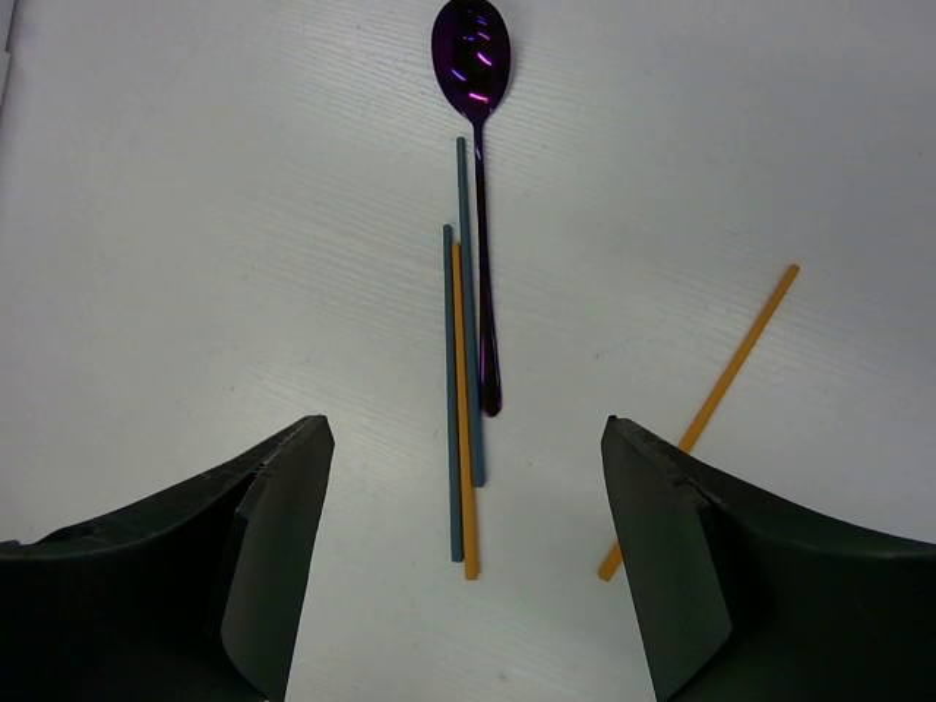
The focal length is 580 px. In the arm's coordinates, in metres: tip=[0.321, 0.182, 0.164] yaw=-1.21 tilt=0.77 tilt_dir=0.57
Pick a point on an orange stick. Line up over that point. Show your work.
Orange stick: pixel (464, 424)
Where the gripper would land: (526, 357)
Error right in the image ~ -0.033 m
Error up in the image ~ -0.038 m
Image right, in the arm's axes = (cos(yaw), sin(yaw)) = (cos(-1.21), sin(-1.21)) = (0.353, -0.936)
Image up, in the arm's axes = (-sin(yaw), cos(yaw)) = (0.936, 0.353)
Move = error right * image right + error up * image up = -0.033 * (0.353, -0.936) + (-0.038) * (0.936, 0.353) = (-0.047, 0.017) m
New position = tip + move = (0.321, 0.182) + (-0.047, 0.017) = (0.274, 0.199) m
Length of the move = sqrt((-0.047)**2 + 0.017**2) = 0.050 m
Lined up before the move (within 0.02 m)? 0.050 >= 0.02, so no
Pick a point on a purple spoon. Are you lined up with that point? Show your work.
Purple spoon: pixel (473, 66)
Where the gripper would land: (526, 357)
Error right in the image ~ -0.024 m
Error up in the image ~ 0.143 m
Image right, in the arm's axes = (cos(yaw), sin(yaw)) = (cos(-1.21), sin(-1.21)) = (0.353, -0.936)
Image up, in the arm's axes = (-sin(yaw), cos(yaw)) = (0.936, 0.353)
Move = error right * image right + error up * image up = -0.024 * (0.353, -0.936) + 0.143 * (0.936, 0.353) = (0.125, 0.073) m
New position = tip + move = (0.321, 0.182) + (0.125, 0.073) = (0.446, 0.255) m
Length of the move = sqrt(0.125**2 + 0.073**2) = 0.145 m
Lined up (within 0.02 m)? 0.145 >= 0.02, so no
